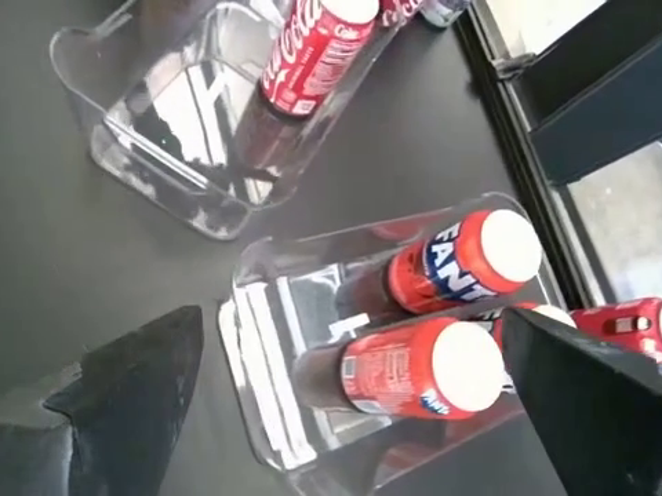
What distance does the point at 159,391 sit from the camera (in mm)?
81

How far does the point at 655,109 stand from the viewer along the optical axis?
1330mm

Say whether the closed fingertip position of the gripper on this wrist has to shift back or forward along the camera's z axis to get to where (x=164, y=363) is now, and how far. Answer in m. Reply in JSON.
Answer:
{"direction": "back", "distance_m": 0.027}

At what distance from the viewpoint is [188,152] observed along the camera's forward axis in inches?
15.05

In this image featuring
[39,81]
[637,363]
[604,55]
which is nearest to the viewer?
[637,363]

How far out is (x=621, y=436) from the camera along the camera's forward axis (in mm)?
72

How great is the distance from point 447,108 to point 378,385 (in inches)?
13.99

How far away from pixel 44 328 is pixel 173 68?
247mm

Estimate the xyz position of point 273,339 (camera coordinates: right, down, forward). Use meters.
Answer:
(-0.047, 0.075, 0.365)

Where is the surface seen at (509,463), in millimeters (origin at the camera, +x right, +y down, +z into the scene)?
(168, 204, 428)

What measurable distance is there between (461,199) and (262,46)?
10.43 inches

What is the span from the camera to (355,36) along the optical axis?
1.101 ft

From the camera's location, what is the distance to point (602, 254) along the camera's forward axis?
72.48 inches

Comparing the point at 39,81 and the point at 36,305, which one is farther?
the point at 39,81

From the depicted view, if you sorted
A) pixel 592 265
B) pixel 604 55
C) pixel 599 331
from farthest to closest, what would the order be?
pixel 592 265
pixel 604 55
pixel 599 331

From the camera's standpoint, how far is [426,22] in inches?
22.28

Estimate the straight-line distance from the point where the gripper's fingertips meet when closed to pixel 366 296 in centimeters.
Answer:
30.4

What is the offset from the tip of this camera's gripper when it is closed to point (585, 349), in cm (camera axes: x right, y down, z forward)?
(4.0, 0.0, -2.8)

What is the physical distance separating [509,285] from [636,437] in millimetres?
266

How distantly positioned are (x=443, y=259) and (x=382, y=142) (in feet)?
0.599

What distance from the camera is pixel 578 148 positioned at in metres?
1.487

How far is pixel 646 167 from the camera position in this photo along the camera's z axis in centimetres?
218.9

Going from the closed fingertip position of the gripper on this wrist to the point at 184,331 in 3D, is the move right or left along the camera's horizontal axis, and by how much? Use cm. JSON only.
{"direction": "left", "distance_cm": 3.6}

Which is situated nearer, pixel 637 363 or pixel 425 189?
pixel 637 363

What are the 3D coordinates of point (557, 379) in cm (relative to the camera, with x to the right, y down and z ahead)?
(4.3, 2.5, 8.7)

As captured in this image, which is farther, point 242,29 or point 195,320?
point 242,29

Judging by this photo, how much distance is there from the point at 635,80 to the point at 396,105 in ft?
3.387
